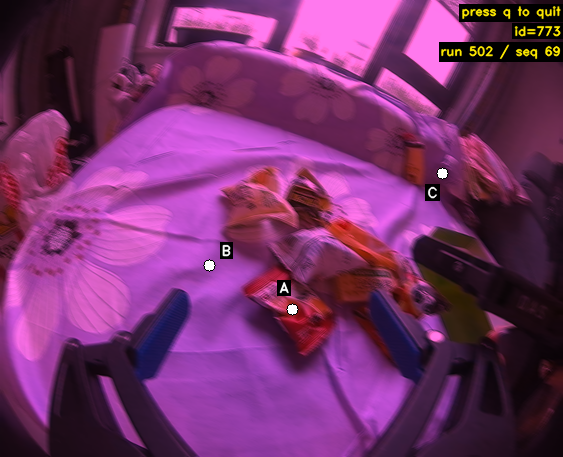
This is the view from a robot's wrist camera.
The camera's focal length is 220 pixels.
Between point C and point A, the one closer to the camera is point A.
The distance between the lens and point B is 19.4 centimetres.
